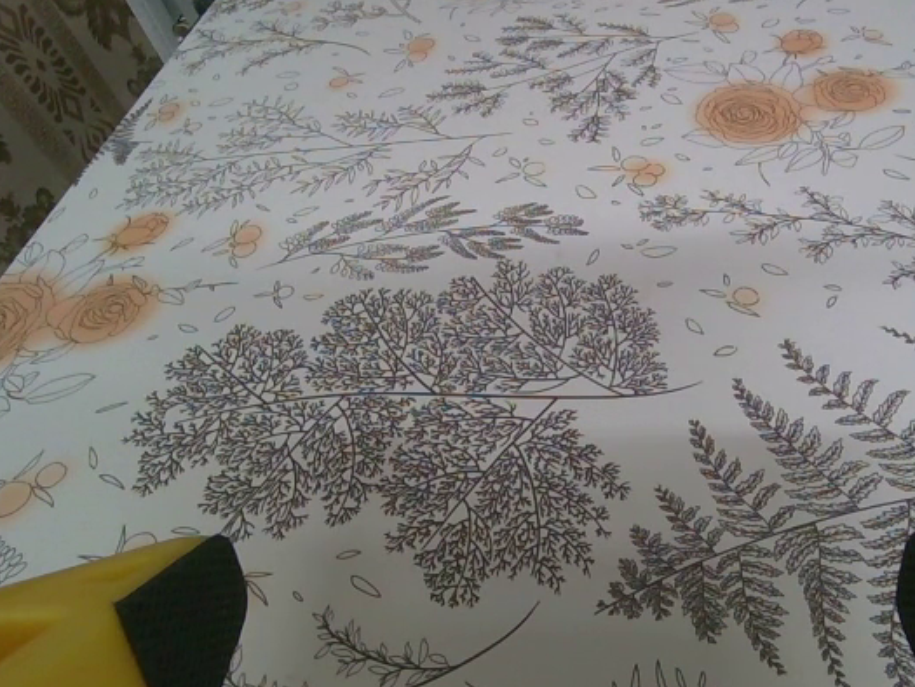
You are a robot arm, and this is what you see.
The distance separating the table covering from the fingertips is 0.122 m.
